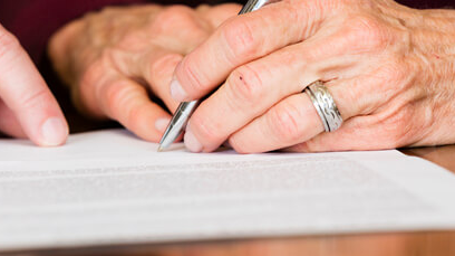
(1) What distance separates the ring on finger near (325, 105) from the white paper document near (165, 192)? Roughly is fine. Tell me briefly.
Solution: I get 9 centimeters.
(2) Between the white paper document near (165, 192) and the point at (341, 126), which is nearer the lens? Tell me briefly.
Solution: That would be the white paper document near (165, 192).
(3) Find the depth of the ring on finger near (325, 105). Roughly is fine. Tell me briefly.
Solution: It's roughly 59 centimeters from the lens.
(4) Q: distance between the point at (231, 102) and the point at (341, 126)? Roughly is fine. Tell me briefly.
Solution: Looks like 5 centimeters.
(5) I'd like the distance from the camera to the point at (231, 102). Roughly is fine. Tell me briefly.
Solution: It's roughly 58 centimeters from the lens.
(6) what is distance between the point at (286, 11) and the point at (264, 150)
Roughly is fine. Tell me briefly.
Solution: Roughly 6 centimeters.
